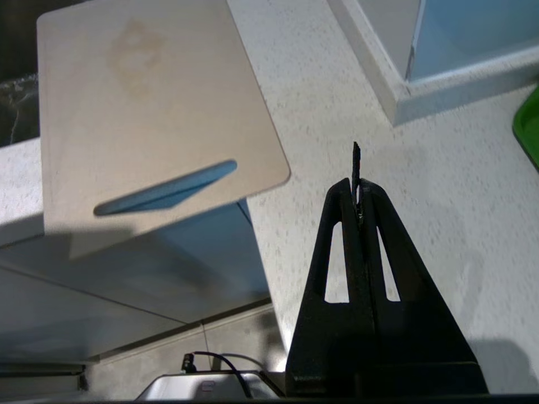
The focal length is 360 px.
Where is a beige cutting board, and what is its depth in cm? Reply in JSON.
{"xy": [152, 107], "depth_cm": 41.3}
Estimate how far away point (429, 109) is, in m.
0.386
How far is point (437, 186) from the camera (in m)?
0.362
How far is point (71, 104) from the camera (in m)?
0.419
